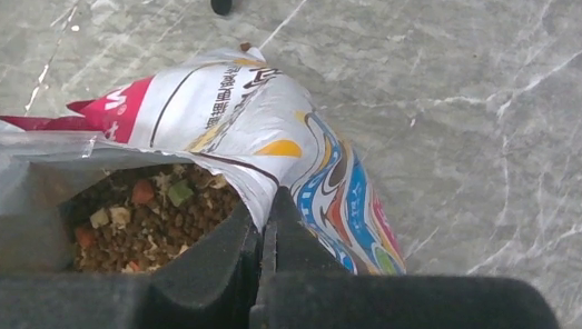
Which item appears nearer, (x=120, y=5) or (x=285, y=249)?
(x=285, y=249)

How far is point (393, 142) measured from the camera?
452 mm

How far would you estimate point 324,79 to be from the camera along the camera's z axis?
0.45 metres

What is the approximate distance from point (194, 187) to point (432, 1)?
1.009 ft

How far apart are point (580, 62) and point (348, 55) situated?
0.23 meters

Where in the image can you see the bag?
[250,120]

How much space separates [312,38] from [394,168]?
0.15 meters

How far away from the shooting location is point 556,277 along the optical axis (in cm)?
45.0

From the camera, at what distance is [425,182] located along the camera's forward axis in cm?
45.0

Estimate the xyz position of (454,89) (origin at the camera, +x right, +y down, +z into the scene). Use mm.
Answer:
(158, -73, 463)

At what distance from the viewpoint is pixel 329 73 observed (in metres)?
0.46

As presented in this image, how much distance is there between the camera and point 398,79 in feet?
1.51

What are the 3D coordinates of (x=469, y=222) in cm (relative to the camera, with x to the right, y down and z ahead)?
(16.4, 5.3, 44.9)

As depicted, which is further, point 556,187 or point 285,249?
point 556,187

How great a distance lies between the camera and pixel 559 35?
47.8cm

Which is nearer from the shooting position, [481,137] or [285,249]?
[285,249]

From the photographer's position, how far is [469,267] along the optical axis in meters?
0.44

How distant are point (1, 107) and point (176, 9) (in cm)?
18.2
